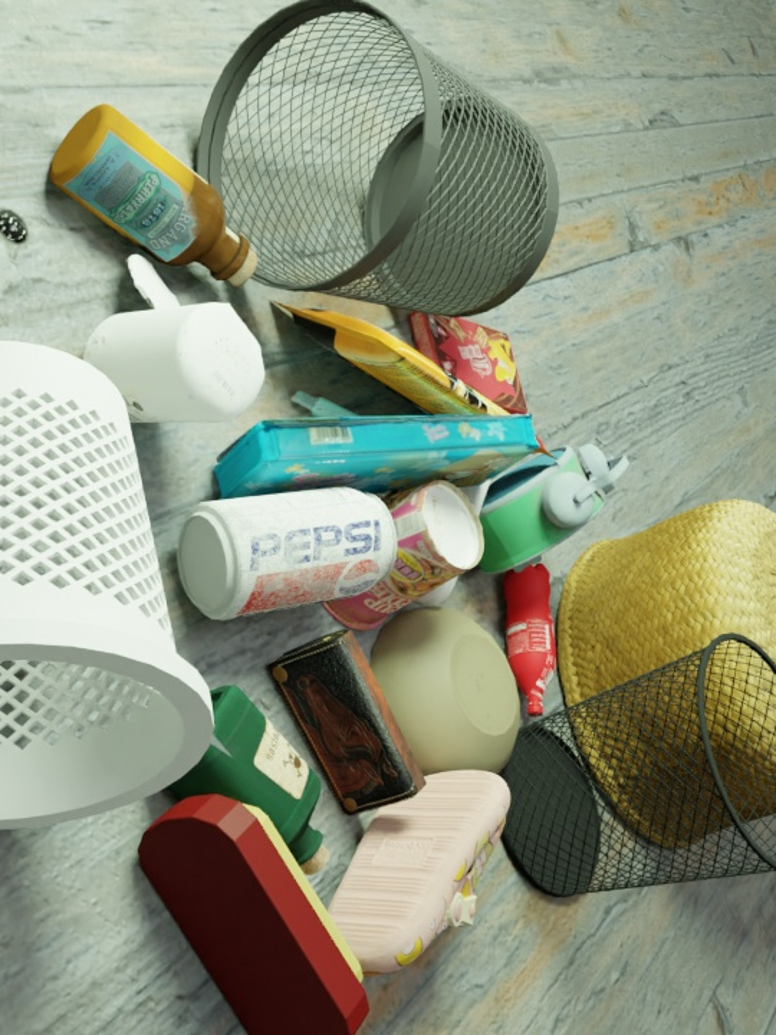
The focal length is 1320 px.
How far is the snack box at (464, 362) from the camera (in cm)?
124.8
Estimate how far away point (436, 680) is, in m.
1.008
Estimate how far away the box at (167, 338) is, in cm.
89.2
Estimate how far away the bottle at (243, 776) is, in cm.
82.6
